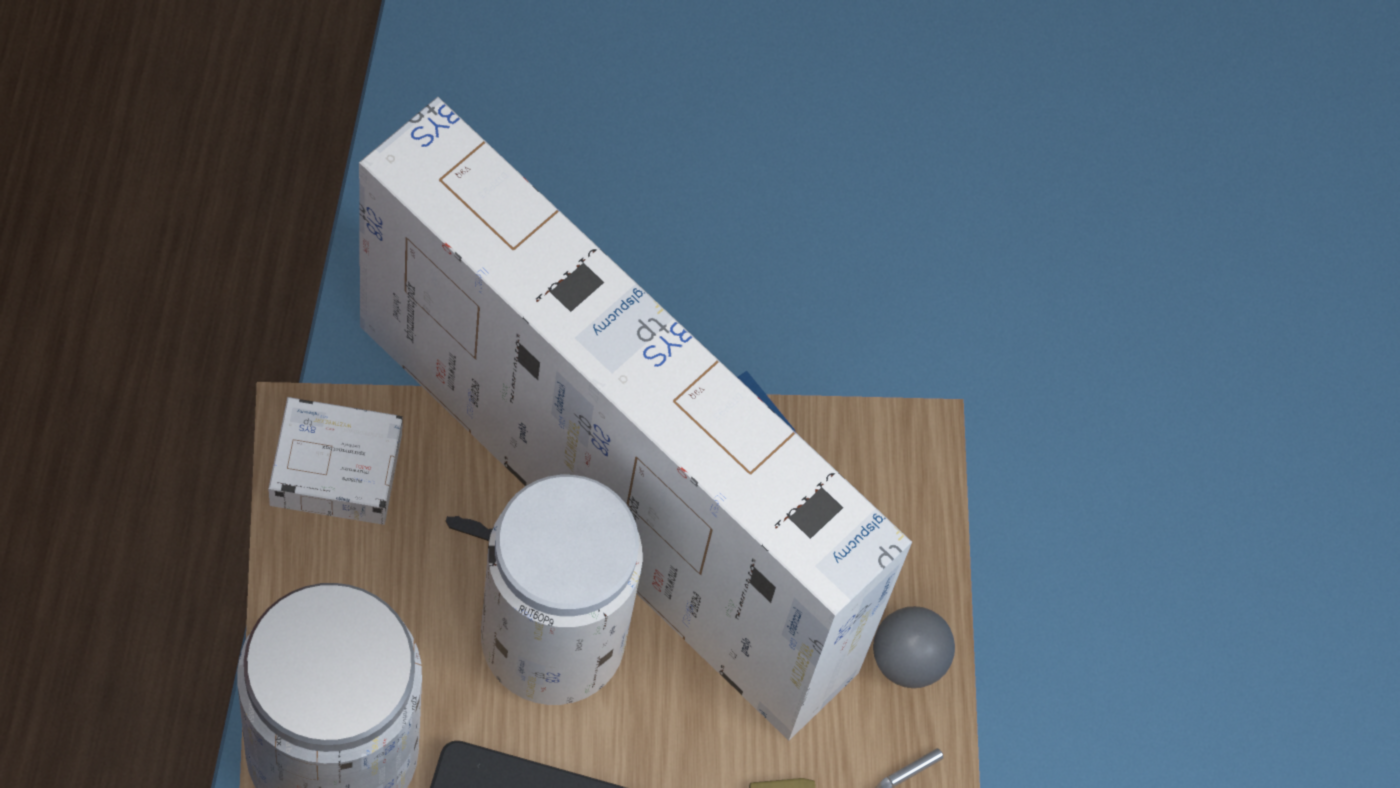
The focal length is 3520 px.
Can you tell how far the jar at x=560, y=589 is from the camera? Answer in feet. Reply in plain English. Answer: Somewhere near 5.6 ft.
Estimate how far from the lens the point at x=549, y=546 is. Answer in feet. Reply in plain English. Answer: 5.6 ft.
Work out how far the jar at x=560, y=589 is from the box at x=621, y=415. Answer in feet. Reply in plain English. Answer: 0.3 ft
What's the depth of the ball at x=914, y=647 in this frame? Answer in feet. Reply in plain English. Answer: It's roughly 6.0 ft from the lens.
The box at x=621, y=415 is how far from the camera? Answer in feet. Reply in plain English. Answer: The box at x=621, y=415 sits about 5.5 ft away.
